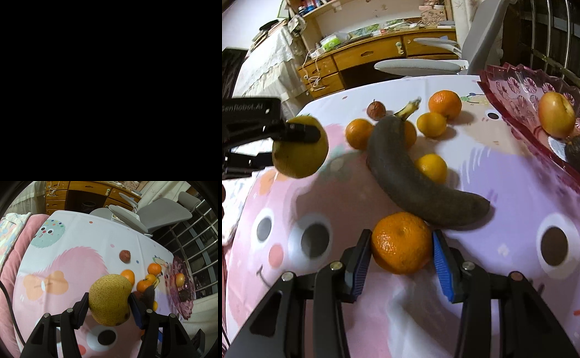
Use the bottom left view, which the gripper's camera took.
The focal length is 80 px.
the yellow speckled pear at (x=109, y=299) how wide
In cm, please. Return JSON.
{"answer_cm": 4.7}
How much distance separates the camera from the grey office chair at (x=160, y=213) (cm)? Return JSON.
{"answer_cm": 38.4}
